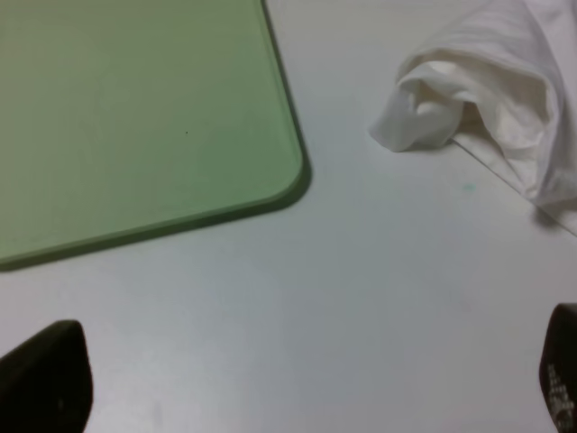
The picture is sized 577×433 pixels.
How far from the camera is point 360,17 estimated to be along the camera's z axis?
429 millimetres

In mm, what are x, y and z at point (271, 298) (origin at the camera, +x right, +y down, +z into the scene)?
(-9, 50, 322)

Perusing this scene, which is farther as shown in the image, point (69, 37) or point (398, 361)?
point (69, 37)

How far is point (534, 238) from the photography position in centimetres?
33.0

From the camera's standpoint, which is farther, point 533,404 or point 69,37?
point 69,37

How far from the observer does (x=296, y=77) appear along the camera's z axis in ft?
1.316

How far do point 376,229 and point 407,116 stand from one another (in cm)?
7.1

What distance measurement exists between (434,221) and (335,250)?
0.064 metres

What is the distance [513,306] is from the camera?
0.311m

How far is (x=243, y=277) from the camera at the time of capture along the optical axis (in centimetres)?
33.0

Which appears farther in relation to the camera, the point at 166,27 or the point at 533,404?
the point at 166,27

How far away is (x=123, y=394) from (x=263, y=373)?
0.251ft

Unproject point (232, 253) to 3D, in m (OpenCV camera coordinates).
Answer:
(-0.034, 0.024, 0.338)

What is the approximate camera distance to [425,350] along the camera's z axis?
302 millimetres

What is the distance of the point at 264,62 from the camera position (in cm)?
40.1

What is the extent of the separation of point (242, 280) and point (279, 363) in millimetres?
55

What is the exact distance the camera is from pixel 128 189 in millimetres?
356

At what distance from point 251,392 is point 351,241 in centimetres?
10.6

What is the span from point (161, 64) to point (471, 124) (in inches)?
8.77

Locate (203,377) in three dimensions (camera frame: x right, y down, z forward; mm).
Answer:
(-46, 90, 302)

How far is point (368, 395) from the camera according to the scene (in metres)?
0.292
